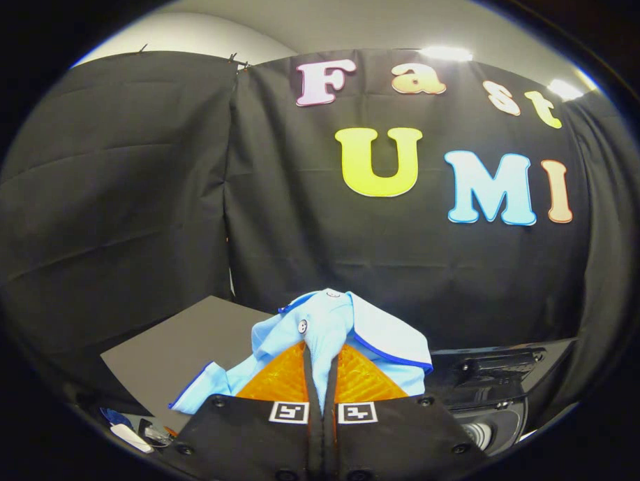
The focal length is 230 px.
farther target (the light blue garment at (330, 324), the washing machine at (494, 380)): washing machine
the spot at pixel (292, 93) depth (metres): 0.82
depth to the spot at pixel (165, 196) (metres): 0.66
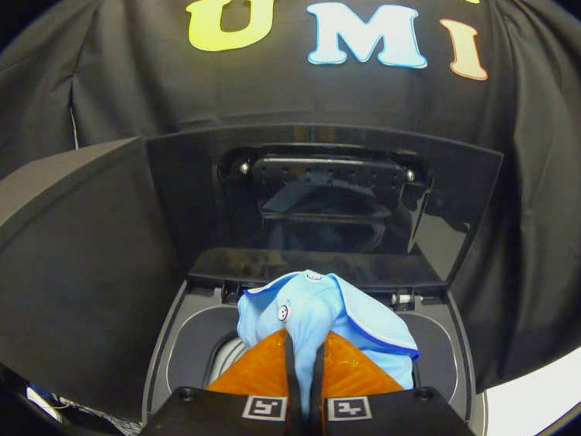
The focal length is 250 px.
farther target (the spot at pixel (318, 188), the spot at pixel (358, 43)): spot at pixel (358, 43)
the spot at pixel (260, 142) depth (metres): 0.20
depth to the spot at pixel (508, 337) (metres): 0.48
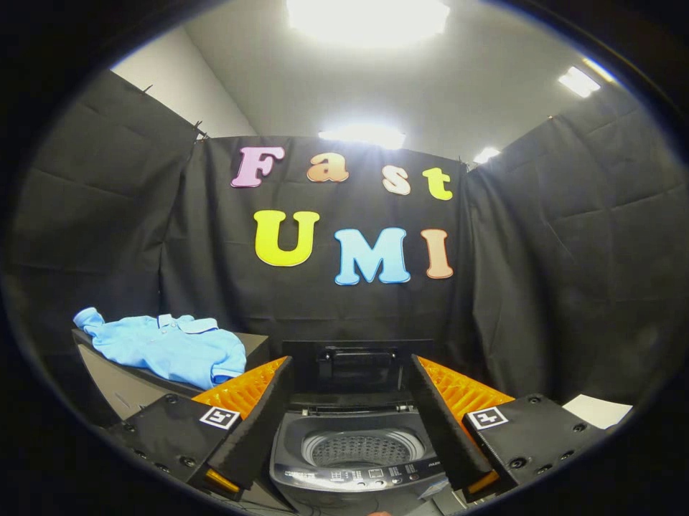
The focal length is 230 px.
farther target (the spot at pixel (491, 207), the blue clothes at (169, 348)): spot at pixel (491, 207)
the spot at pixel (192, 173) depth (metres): 1.03
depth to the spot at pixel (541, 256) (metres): 0.75
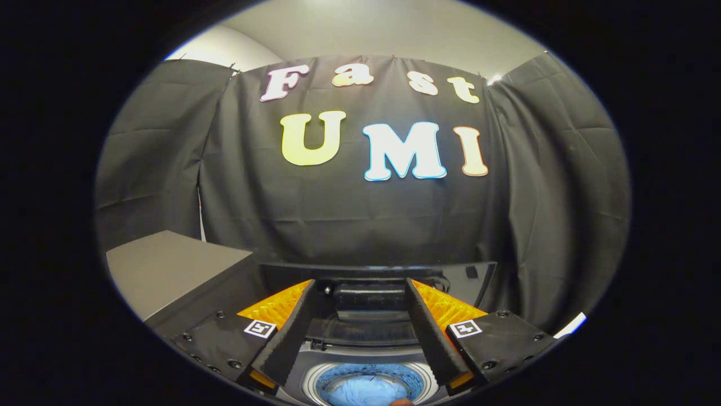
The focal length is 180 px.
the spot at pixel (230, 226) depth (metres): 0.76
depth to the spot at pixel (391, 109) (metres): 0.75
